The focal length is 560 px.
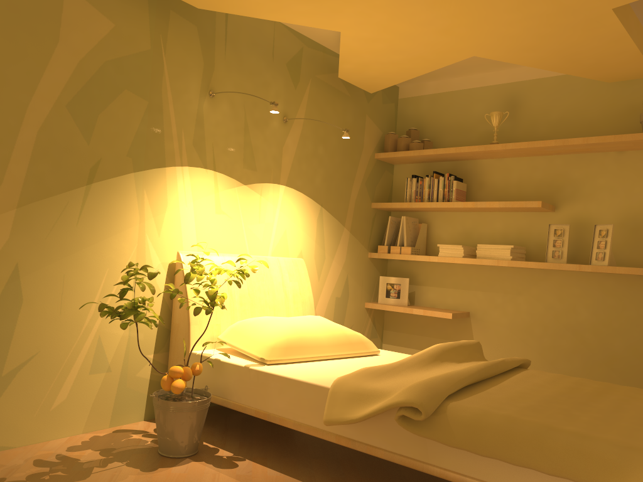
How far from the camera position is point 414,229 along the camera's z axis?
442 centimetres

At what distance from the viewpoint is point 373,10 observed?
2777 millimetres

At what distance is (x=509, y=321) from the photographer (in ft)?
13.2

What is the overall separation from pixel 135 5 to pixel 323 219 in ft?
6.07

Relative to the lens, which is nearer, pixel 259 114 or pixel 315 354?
pixel 315 354

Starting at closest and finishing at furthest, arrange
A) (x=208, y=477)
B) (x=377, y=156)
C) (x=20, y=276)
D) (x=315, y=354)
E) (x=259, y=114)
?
(x=208, y=477) < (x=20, y=276) < (x=315, y=354) < (x=259, y=114) < (x=377, y=156)

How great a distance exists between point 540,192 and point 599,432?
2.49 m

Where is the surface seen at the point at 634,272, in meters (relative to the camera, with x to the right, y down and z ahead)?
(1.84, 0.19, 3.28)

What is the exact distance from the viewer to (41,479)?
2105 millimetres

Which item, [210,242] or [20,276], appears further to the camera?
[210,242]

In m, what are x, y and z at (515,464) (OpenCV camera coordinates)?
(0.60, 0.70, 1.74)

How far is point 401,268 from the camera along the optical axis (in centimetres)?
460

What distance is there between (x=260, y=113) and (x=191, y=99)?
0.53 metres

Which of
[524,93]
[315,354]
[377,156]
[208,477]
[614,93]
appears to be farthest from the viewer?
[377,156]

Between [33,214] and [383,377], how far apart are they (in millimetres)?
1658

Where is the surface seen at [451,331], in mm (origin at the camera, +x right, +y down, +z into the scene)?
(999, 699, 4291)

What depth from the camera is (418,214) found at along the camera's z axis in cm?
454

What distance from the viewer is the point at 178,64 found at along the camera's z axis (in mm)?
2983

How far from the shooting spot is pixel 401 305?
4.35 metres

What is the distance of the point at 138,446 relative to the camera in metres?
2.52

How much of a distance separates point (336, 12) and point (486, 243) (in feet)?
6.97

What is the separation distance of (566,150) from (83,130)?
297 centimetres

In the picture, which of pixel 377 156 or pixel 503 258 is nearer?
pixel 503 258
